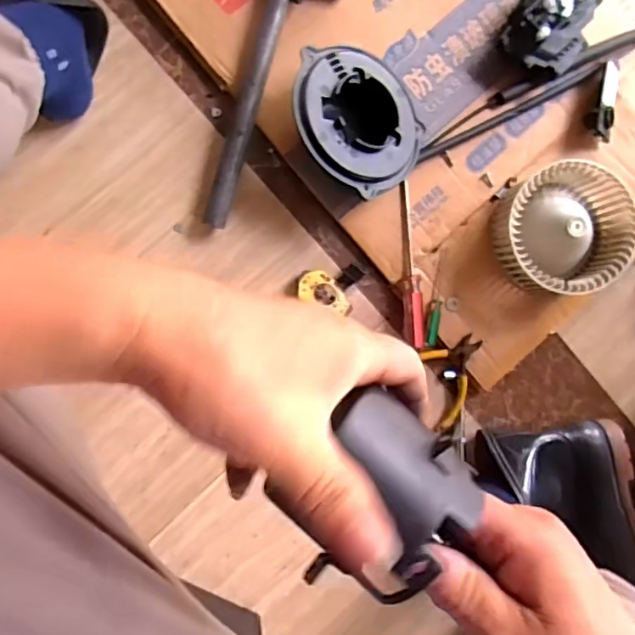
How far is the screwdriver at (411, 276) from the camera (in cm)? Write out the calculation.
Edge pixels: (407, 180), (414, 347)
Actual span across the line of sight ≈ 19.5 cm
Span in pixels = sqrt((414 - 407)^2 + (347 - 180)^2) = 167 px
Focal length ≈ 580 px
Depth = focal length * actual span / span in pixels = 580 * 19.5 / 167 = 67.7 cm
